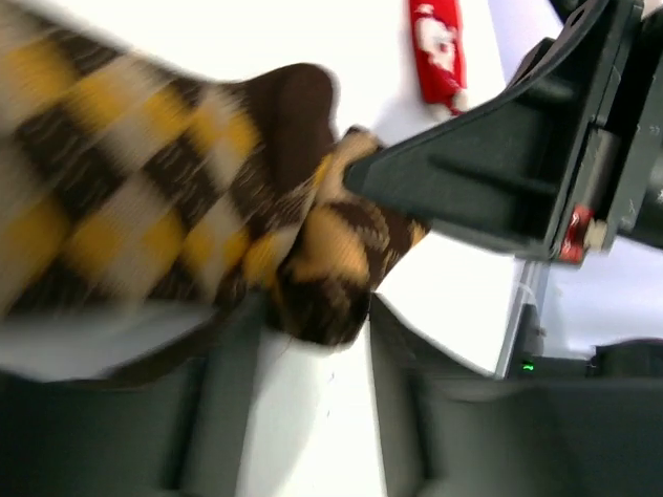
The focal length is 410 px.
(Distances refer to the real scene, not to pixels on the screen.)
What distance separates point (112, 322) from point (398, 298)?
0.555 ft

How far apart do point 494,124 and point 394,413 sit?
0.126 metres

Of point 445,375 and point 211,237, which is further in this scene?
point 211,237

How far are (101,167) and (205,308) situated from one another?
2.17 inches

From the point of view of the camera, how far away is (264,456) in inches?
6.17

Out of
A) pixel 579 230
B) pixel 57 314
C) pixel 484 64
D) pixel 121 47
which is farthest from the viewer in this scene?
pixel 484 64

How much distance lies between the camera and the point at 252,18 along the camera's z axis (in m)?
0.169

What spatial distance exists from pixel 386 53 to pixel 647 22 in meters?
0.145

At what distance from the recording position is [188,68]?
0.143 m

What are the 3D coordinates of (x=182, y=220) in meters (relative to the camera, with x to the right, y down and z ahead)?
(-0.045, -0.008, 0.123)

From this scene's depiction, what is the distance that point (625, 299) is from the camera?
0.638m

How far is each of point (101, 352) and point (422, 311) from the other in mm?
204

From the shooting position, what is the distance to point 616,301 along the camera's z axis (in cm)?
64.7

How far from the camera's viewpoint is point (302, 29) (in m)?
0.195

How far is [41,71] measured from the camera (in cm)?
9.6

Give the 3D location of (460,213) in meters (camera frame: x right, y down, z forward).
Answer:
(0.050, -0.014, 0.159)

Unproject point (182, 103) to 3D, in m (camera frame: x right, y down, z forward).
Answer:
(-0.046, -0.044, 0.125)

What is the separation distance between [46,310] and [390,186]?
0.116 metres

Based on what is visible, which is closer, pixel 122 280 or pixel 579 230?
pixel 122 280

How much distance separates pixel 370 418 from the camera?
0.216 metres

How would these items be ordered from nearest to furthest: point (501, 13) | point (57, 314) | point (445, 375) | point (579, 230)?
1. point (445, 375)
2. point (57, 314)
3. point (579, 230)
4. point (501, 13)

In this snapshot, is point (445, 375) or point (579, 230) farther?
point (579, 230)

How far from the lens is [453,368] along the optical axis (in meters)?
0.081
